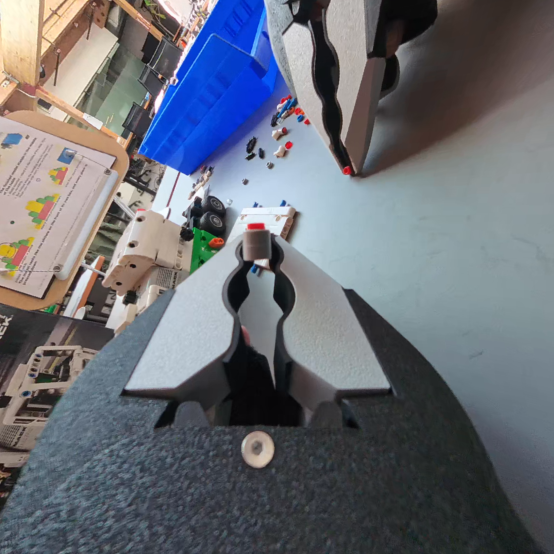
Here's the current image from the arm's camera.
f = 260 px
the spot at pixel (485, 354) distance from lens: 108 mm
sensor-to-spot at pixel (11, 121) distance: 446 mm
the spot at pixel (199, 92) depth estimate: 363 mm
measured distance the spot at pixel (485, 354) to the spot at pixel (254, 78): 397 mm
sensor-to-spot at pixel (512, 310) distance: 106 mm
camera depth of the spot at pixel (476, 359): 109 mm
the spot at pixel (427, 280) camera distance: 132 mm
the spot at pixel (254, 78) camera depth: 344 mm
